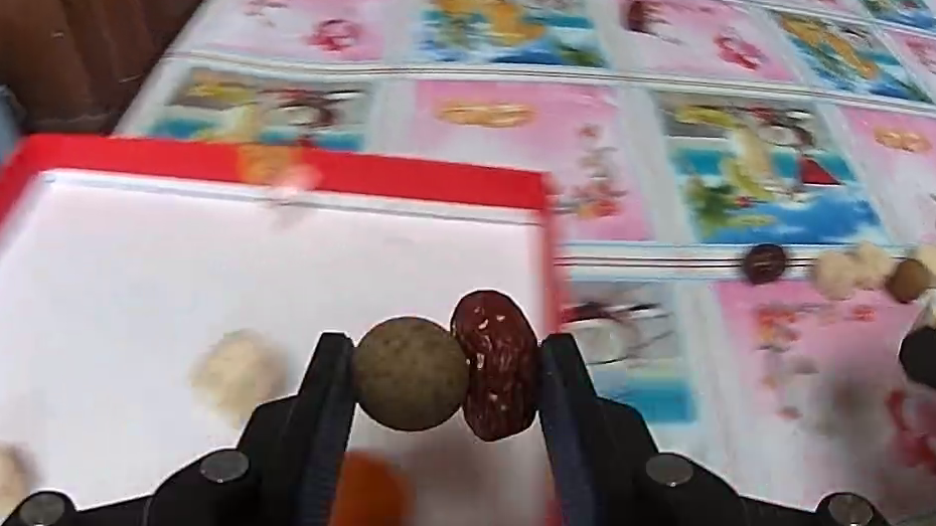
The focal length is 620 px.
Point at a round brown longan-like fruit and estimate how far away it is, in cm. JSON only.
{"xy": [408, 372], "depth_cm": 11.0}
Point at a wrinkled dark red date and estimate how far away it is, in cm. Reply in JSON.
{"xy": [494, 376], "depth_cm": 11.7}
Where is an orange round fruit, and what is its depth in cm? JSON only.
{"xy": [367, 503], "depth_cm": 15.6}
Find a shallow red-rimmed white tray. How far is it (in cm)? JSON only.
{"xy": [290, 172], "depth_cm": 26.1}
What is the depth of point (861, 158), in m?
0.325
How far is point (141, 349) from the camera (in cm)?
21.6
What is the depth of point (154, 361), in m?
0.212
